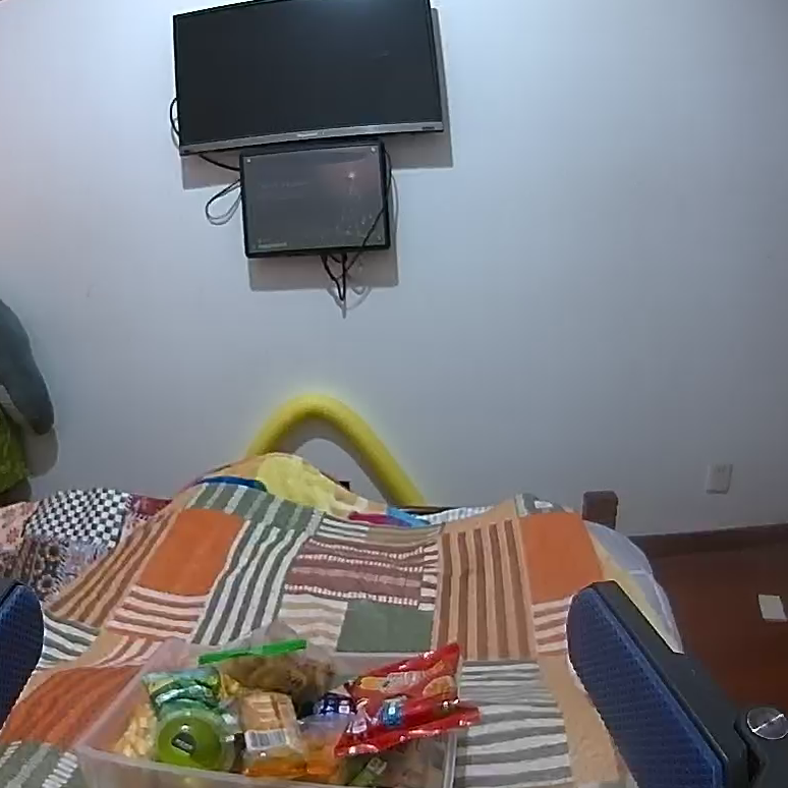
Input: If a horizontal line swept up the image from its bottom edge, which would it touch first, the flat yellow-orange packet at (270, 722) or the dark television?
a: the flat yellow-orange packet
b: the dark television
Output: a
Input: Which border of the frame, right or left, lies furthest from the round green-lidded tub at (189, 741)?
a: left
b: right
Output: b
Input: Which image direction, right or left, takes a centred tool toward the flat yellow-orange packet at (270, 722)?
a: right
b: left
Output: b
